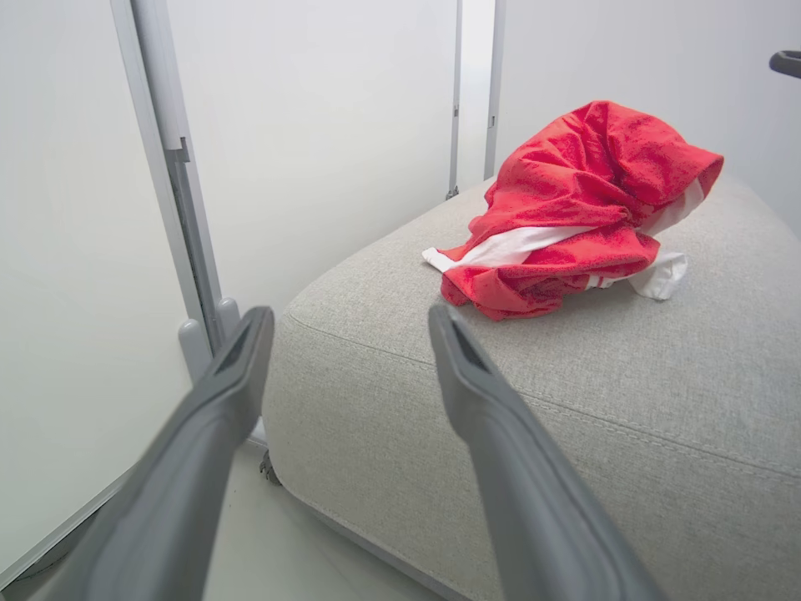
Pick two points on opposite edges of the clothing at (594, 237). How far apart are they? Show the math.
Physical size: about 17.8 cm
Endpoints: (507, 159), (663, 299)
Apparent size = sqrt((663 - 507)^2 + (299 - 159)^2) = 210 px
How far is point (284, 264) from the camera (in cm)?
80.1
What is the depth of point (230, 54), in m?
0.606
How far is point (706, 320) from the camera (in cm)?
31.1
